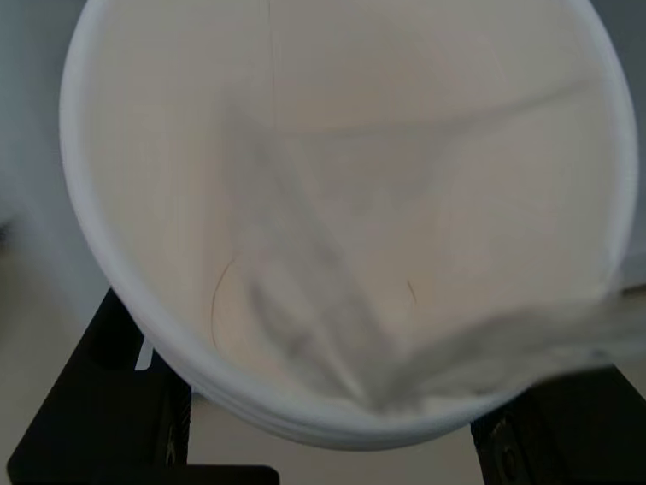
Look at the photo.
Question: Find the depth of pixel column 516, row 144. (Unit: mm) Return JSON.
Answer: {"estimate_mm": 125}

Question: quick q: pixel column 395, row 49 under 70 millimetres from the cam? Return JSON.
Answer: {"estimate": false}

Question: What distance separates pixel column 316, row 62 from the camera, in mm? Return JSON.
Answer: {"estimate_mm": 140}

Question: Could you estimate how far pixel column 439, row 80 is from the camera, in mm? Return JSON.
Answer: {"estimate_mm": 136}

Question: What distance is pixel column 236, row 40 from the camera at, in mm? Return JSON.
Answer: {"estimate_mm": 130}

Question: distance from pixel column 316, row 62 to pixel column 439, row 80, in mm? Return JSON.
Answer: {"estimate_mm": 31}

